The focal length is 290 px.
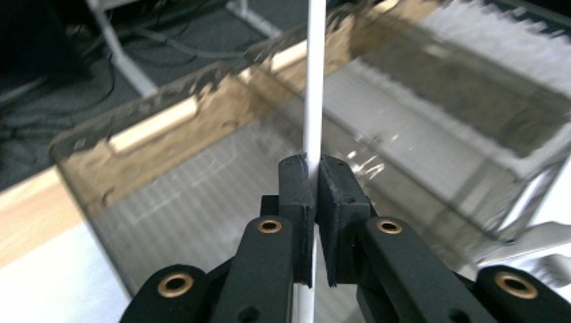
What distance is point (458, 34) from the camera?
43.2 cm

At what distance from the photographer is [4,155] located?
3.802 ft

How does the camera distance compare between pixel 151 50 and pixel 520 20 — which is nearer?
pixel 520 20

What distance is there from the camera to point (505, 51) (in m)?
0.399

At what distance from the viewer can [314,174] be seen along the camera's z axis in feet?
0.353

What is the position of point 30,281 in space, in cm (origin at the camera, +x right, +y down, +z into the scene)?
(-20.2, 9.5, 23.0)

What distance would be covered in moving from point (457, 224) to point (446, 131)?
0.563 feet

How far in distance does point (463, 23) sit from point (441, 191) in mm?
286

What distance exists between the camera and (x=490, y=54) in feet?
1.356

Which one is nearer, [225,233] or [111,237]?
[111,237]

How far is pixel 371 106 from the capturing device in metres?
0.351

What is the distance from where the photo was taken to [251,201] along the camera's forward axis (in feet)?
0.895

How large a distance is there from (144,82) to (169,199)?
131.1 cm

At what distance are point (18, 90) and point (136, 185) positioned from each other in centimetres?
158.0

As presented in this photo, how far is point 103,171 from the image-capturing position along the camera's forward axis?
10.19 inches

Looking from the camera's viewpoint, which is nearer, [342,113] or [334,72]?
[342,113]

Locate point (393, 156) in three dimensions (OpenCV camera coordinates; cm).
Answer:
(11.4, -0.5, 30.8)
